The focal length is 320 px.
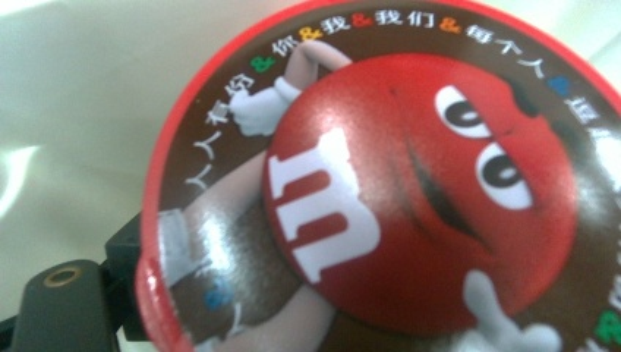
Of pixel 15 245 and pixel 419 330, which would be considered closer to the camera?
pixel 419 330

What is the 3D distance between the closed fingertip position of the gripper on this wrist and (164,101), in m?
0.065

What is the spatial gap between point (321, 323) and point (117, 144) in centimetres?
6.0

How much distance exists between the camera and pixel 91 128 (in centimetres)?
6.3

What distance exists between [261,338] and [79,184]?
6.1 cm

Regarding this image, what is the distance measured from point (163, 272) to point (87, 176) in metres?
0.049

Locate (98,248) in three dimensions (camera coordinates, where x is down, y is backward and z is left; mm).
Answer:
(17, -75, 50)

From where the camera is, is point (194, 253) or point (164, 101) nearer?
point (194, 253)

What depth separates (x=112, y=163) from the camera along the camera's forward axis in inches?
2.89

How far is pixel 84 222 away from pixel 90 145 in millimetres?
20

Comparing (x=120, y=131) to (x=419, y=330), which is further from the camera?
(x=120, y=131)

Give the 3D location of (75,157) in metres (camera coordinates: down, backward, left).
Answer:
(-0.004, -0.067, 0.049)

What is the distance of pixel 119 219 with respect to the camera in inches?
3.18

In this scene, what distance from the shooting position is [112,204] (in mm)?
80

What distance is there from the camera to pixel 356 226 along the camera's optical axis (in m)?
0.039

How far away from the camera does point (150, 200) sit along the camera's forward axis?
41mm

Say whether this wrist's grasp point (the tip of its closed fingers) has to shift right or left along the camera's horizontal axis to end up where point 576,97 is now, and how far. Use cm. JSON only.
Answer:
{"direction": "right", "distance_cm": 3.0}

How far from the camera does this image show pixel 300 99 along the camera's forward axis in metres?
0.045

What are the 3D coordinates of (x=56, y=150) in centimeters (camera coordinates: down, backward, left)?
(-0.5, -6.3, 5.1)

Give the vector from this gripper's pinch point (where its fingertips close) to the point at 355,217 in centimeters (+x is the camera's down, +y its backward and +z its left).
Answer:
(-0.3, 7.3, 0.3)

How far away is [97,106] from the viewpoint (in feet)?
0.195

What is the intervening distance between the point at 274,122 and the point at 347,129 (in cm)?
1.0

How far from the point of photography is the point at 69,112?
0.058 meters

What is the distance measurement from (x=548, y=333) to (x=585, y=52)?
0.361 feet
